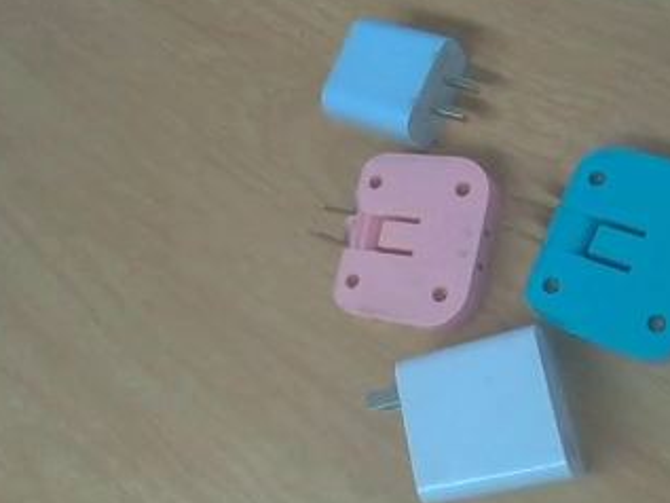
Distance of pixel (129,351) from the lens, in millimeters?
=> It's roughly 377 millimeters from the lens.
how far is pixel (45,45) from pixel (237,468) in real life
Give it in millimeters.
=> 271 millimeters or so.
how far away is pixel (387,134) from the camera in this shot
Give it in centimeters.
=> Close to 32.7 centimeters.
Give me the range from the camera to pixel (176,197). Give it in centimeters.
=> The camera is 38.9 centimeters from pixel (176,197).
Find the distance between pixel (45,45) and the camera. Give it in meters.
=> Roughly 0.464 meters from the viewpoint.
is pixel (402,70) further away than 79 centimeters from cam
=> No
